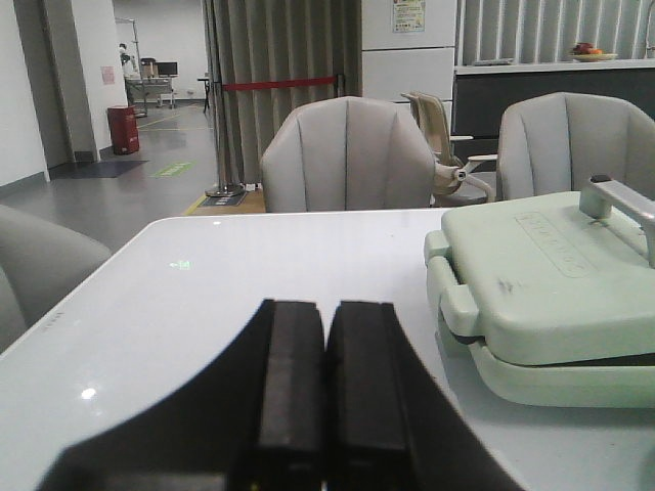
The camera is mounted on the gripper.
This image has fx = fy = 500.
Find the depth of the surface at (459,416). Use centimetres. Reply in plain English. In camera coordinates, the surface at (459,416) has a depth of 7.8 centimetres.
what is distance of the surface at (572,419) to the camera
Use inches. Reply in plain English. The surface at (572,419) sits 15.2 inches from the camera.
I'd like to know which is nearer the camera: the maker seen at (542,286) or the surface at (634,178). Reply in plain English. For the maker seen at (542,286) versus the surface at (634,178), closer to the camera is the maker seen at (542,286).
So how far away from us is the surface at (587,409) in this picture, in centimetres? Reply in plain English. The camera sees the surface at (587,409) at a depth of 39.5 centimetres.
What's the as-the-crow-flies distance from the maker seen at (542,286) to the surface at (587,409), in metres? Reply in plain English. As the crow flies, the maker seen at (542,286) to the surface at (587,409) is 0.106 metres.
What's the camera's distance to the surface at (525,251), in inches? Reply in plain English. The camera sees the surface at (525,251) at a depth of 17.3 inches.
